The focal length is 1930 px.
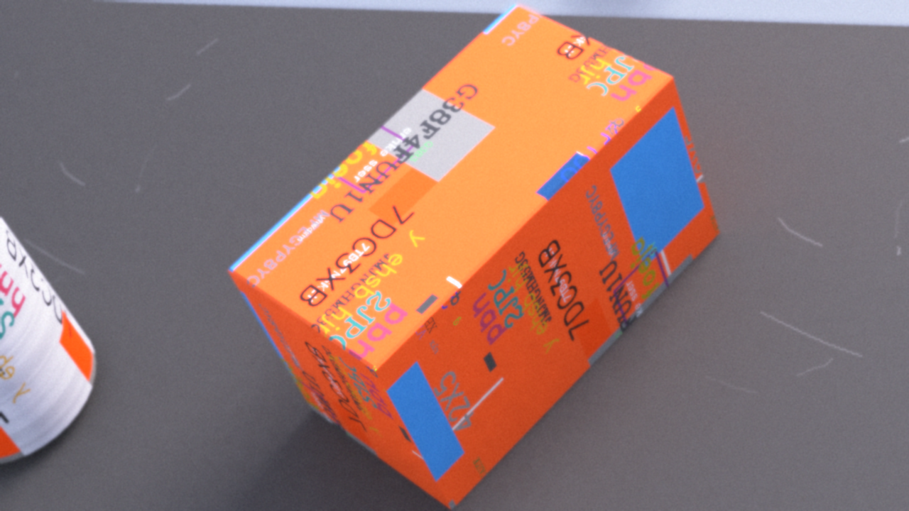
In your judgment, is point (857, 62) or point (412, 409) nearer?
point (412, 409)

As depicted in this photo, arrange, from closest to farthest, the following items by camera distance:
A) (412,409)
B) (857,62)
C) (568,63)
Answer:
(412,409), (568,63), (857,62)

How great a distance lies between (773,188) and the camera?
2.016ft

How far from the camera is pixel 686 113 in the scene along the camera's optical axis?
2.122 ft

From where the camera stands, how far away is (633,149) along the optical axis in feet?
1.832

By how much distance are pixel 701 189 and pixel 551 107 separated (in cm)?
6.0

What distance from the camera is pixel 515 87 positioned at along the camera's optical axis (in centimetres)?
57.3

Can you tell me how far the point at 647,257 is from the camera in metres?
0.586

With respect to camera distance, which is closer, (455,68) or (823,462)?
(823,462)

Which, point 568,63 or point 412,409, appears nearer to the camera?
point 412,409

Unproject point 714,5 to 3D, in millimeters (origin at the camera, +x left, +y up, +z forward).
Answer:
(-278, 268, 2062)

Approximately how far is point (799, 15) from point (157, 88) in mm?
1374

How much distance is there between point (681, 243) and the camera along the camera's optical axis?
0.596 metres

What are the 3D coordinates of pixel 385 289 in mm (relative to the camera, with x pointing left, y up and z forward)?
(19, -10, 536)

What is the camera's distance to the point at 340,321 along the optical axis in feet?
1.752

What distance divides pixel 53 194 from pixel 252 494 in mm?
176

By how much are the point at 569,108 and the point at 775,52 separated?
12.2cm

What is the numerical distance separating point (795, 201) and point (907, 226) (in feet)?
0.123

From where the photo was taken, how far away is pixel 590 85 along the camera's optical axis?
22.21 inches

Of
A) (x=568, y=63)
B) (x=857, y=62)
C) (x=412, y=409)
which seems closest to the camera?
(x=412, y=409)

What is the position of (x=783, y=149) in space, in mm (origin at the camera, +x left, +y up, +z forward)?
(-107, 34, 624)

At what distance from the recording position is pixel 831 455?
1.787 ft

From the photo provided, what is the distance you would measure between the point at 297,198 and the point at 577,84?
147 mm
